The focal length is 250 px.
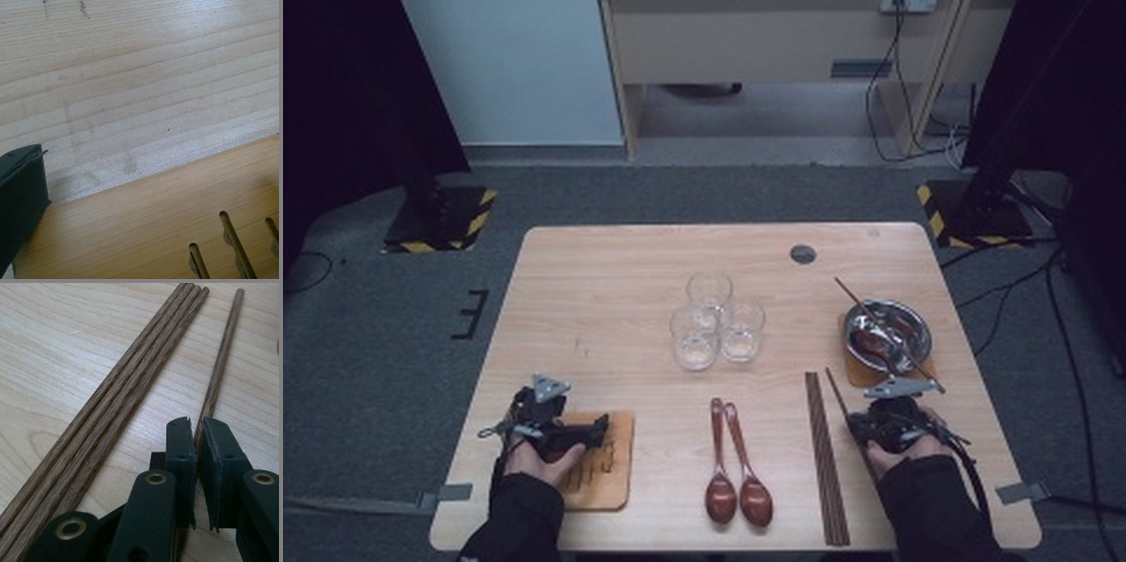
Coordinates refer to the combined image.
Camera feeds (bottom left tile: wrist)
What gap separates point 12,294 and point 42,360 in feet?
0.194

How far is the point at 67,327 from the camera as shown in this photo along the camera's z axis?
0.155 meters

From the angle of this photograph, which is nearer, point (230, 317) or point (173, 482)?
point (173, 482)

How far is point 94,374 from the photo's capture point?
0.140 metres

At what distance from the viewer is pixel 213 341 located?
13.4 centimetres

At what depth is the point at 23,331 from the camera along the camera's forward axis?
0.160m

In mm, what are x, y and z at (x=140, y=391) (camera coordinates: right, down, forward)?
(1, -15, 126)

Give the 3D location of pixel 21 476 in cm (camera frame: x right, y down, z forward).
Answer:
(-5.5, 2.6, 12.7)

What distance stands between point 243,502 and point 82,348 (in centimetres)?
12.0

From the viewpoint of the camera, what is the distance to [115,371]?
13.4cm

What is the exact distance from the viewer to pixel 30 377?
14.7cm

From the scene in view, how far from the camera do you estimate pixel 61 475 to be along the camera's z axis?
0.120 meters

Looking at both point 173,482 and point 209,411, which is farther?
point 209,411

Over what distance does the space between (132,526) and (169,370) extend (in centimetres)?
9.5

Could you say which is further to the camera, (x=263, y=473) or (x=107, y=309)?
(x=107, y=309)

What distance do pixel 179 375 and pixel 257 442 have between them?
5.2 cm

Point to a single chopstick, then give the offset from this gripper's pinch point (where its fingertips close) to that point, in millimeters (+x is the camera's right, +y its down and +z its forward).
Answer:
(222,355), offset (20, -42, 19)

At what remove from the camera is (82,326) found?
0.502 ft
